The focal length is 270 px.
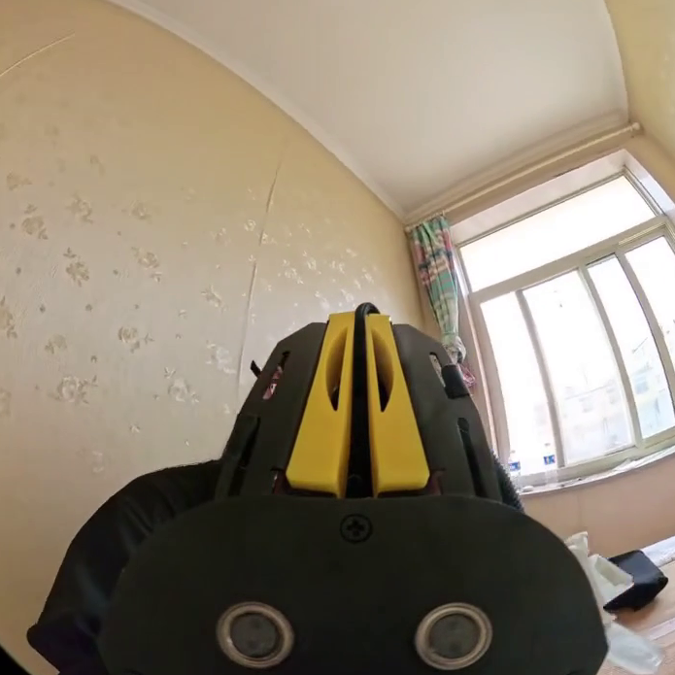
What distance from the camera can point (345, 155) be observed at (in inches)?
65.63

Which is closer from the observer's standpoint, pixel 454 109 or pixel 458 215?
pixel 454 109

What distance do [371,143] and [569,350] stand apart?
77.36 inches

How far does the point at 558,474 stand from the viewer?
1.152 meters

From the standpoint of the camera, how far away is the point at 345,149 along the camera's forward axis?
1656 mm

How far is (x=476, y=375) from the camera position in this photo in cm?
163.5

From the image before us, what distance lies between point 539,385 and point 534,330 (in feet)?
1.210

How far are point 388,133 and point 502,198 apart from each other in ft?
3.223

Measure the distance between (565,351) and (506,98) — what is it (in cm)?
177.2

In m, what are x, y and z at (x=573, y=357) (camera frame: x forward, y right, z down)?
(1.322, 1.490, 0.160)

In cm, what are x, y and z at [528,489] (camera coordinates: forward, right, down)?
(122.0, 110.6, 92.7)

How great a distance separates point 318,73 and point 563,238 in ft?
6.736

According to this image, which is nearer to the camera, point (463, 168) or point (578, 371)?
point (578, 371)

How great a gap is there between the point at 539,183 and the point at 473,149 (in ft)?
1.867

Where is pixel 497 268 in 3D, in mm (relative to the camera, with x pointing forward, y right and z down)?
(1809, 1227, -513)

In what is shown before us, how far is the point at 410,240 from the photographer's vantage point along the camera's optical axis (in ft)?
6.765

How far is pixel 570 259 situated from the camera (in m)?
1.434

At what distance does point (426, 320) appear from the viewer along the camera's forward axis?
1809mm

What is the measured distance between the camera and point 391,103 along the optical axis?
4.389 ft

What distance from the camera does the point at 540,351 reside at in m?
1.476
